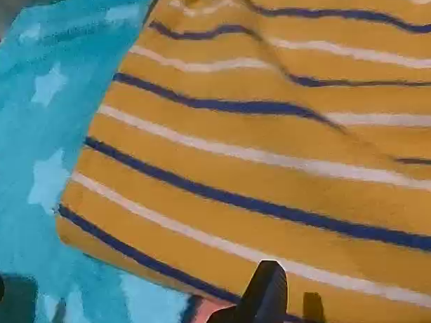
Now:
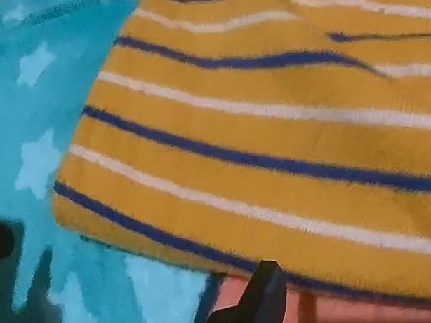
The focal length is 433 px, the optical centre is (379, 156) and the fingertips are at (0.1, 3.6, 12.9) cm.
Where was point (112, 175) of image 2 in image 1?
[107, 202]
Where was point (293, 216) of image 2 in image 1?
[258, 252]
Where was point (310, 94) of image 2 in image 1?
[273, 141]
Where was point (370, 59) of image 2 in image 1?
[332, 107]
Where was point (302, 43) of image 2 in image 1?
[270, 93]
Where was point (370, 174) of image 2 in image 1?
[320, 219]
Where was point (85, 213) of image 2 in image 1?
[83, 234]
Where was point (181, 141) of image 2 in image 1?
[167, 176]
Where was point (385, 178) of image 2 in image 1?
[333, 223]
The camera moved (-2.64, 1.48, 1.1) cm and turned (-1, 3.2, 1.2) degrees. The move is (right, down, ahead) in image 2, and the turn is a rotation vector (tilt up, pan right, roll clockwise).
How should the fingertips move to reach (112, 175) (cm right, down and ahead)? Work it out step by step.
Same point in image 1: (107, 202)
Lens distortion: too large to triangulate
Estimated depth ≈ 16.5 cm
Right of the camera ≈ -11.8 cm
Down from the camera ≈ 0.8 cm
Offset = (right, down, depth) - fingertips = (-11.8, 0.8, 16.5) - (0.1, 3.6, 12.9) = (-11.9, -2.8, 3.6) cm
Between the fingers? no
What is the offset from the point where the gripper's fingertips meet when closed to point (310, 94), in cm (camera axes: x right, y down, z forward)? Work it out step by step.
Same point in image 1: (273, 141)
Lens distortion: small
Without the rotation = (273, 141) rotated by (1, -3.2, -1.2) degrees = (247, 136)
Parallax in x = 247 - 310 = -63 px
Pixels from centre = 247 - 379 = -132 px
Depth = (focal length · move right - pixels from centre · move ahead) / parallax = (433 · (-2.64) - (-132) · 1.1) / (-63) = (-1143.12 - (-145.2)) / (-63) = -997.92 / (-63) = 15.8 cm
Right of the camera = (x - centre x) · depth / focal length = (310 - 379) · 15.8 / 433 = -2.5 cm
Down from the camera = (y - centre y) · depth / focal length = (94 - 156) · 15.8 / 433 = -2.3 cm
Offset = (right, down, depth) - fingertips = (-2.5, -2.3, 15.8) - (0.1, 3.6, 12.9) = (-2.6, -5.9, 2.9) cm
Between the fingers? no
